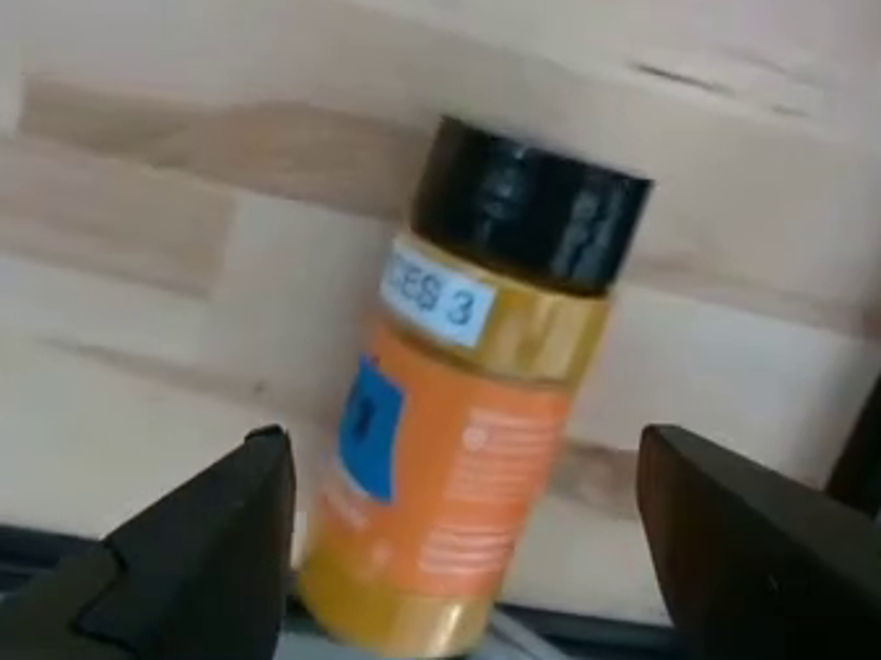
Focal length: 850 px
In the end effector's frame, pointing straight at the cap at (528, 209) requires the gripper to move up.
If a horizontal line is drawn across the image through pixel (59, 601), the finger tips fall above it.
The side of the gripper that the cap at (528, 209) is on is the right.
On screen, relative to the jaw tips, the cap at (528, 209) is higher.
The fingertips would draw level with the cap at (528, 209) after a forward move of 2.3 in.
